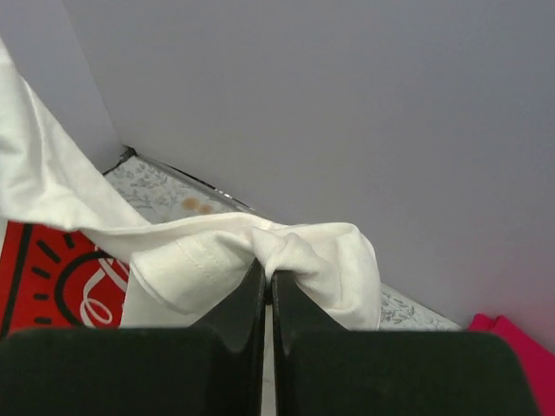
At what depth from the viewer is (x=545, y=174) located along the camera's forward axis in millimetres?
427

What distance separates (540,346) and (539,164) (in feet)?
1.059

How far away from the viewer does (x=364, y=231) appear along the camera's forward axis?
2.176 feet

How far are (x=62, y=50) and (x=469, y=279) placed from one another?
0.877 meters

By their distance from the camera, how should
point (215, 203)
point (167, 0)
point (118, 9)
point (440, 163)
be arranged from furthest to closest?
1. point (215, 203)
2. point (118, 9)
3. point (167, 0)
4. point (440, 163)

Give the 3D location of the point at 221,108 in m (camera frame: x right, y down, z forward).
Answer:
(-0.103, -0.182, 0.681)

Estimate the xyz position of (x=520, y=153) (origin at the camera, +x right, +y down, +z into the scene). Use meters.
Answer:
(0.279, -0.062, 0.428)

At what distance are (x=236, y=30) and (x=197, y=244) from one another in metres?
0.491

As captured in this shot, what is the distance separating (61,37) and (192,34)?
1.092ft

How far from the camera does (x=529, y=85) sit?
38.3cm

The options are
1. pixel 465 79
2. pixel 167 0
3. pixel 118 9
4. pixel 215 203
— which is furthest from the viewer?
pixel 215 203

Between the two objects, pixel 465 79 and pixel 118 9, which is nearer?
pixel 465 79

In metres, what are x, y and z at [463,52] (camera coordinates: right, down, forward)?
(0.199, -0.166, 0.399)

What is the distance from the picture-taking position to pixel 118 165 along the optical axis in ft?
3.055

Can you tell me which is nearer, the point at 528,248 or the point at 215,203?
the point at 528,248

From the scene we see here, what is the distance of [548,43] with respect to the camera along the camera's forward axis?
35.4 centimetres

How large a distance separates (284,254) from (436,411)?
10.2cm

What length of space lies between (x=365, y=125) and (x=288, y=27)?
168 millimetres

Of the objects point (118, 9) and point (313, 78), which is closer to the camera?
point (313, 78)

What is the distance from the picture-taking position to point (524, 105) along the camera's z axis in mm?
396

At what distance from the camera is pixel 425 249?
605 mm

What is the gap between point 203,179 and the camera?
880mm

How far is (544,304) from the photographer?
21.22 inches
